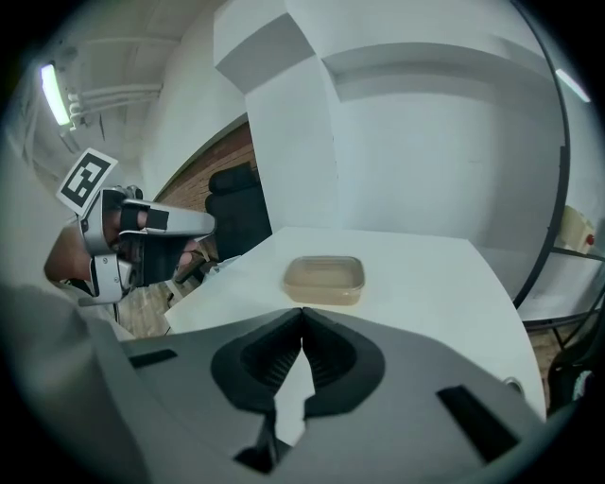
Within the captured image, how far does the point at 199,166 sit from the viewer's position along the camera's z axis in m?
1.201

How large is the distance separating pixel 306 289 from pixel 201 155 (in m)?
1.606

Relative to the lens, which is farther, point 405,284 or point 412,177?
point 412,177

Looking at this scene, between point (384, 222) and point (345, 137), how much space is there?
43.5 centimetres

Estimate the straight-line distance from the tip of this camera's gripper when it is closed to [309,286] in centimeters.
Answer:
15.0

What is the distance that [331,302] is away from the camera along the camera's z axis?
257 millimetres

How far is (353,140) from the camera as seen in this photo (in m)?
0.544

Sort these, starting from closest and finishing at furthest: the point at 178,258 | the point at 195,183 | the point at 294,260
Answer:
the point at 178,258
the point at 294,260
the point at 195,183

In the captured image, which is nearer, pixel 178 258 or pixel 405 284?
pixel 178 258

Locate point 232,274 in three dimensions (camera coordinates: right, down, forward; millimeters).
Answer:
(-214, 104, 399)

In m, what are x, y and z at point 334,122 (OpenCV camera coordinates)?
(0.114, -0.429, 0.426)

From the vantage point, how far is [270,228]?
86.0 cm

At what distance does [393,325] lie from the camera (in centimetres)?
19.6

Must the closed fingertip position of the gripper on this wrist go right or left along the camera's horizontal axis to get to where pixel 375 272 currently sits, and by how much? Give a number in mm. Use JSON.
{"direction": "right", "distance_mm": 184}

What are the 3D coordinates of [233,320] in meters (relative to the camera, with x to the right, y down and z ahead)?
(-0.143, 0.165, 0.251)

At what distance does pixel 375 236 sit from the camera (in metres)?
0.473

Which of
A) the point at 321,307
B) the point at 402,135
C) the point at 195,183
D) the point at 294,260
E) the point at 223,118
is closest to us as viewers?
the point at 321,307

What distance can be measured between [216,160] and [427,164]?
1455mm

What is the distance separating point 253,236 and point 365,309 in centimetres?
79.2

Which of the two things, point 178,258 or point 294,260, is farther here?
point 294,260

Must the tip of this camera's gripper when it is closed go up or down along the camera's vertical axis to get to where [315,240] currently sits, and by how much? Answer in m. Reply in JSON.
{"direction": "up", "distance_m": 0.051}

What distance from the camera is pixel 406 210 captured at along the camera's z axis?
1.851 feet

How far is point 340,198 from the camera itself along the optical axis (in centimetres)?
53.6

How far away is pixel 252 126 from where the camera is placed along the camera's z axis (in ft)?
1.822

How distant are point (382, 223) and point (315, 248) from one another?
409 millimetres

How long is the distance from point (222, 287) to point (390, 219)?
0.735m

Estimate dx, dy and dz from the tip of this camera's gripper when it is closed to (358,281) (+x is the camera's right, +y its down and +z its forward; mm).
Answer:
(115, 27, 153)
